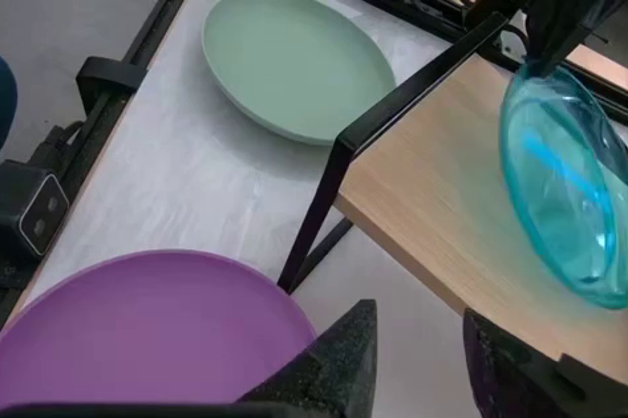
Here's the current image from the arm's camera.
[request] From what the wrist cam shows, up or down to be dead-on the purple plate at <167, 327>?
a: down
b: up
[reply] a
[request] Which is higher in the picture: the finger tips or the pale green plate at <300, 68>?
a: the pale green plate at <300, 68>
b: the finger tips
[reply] a
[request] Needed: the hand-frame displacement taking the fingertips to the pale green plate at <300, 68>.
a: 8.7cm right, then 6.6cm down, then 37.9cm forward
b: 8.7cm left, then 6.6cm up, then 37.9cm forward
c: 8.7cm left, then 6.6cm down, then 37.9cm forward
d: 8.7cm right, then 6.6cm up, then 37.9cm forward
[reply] b
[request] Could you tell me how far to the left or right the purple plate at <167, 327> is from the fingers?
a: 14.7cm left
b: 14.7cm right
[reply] a
